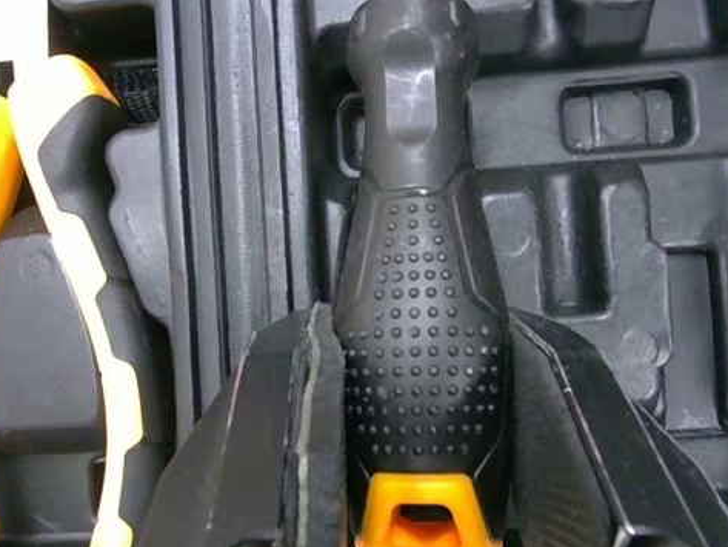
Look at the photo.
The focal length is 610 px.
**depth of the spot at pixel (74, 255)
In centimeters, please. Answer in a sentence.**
The range from the camera to the spot at pixel (74, 255) is 10.8 cm.

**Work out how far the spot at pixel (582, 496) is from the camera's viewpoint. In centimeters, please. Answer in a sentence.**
The spot at pixel (582, 496) appears at a camera distance of 6.1 cm.

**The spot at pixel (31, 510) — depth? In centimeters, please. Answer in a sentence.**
The distance between the lens and the spot at pixel (31, 510) is 12.2 cm.

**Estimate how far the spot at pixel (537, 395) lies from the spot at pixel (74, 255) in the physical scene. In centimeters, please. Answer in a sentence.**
The spot at pixel (537, 395) lies at a distance from the spot at pixel (74, 255) of about 8.3 cm.

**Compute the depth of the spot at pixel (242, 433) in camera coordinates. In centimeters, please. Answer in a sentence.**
Looking through the camera, the spot at pixel (242, 433) is about 6.3 cm away.

